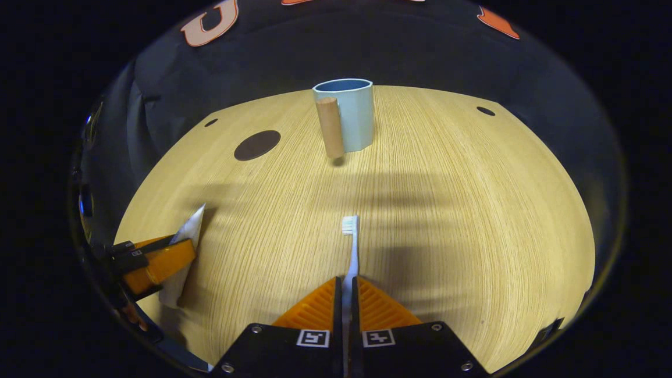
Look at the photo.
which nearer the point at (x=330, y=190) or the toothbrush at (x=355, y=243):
the toothbrush at (x=355, y=243)
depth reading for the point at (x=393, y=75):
43.4 centimeters
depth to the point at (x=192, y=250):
17.0 centimeters
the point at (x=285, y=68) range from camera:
45.0 centimeters
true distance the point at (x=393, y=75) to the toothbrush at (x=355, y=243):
53.6 centimeters
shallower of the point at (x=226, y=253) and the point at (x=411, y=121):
the point at (x=226, y=253)
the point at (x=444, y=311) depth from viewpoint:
10.8 centimeters
